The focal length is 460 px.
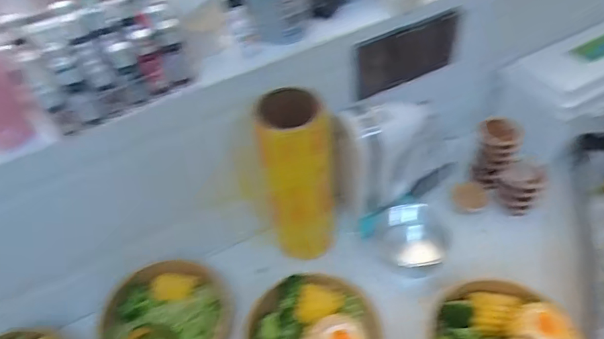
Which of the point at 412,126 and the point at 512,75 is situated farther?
the point at 512,75

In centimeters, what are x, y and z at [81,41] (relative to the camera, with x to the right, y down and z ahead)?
(-23.6, -13.7, 48.8)

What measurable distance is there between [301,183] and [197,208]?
19.3 centimetres

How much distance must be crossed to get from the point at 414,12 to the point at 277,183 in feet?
0.962

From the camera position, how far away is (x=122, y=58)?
0.481 m

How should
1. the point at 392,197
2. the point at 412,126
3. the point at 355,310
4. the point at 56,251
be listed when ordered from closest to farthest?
the point at 355,310 < the point at 412,126 < the point at 392,197 < the point at 56,251

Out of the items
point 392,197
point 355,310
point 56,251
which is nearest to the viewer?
point 355,310

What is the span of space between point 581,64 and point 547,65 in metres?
0.053

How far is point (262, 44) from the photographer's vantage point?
555 millimetres

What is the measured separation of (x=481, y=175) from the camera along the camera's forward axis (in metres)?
0.732

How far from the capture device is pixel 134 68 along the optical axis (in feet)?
1.619

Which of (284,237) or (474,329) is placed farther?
(284,237)

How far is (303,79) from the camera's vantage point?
640mm

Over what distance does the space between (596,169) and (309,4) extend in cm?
53.2

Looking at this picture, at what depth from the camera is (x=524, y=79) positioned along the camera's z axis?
760mm

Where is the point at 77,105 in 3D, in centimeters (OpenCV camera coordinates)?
(-23.9, -6.8, 48.6)

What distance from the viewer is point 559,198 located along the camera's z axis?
0.707m

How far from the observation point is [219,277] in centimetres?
64.2

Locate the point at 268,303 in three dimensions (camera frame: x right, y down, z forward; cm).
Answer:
(-4.4, 17.8, 60.5)

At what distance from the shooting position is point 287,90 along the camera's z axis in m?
0.540

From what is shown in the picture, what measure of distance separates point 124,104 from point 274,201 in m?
0.251

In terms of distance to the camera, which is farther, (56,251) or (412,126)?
(56,251)

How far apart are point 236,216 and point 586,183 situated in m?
0.548
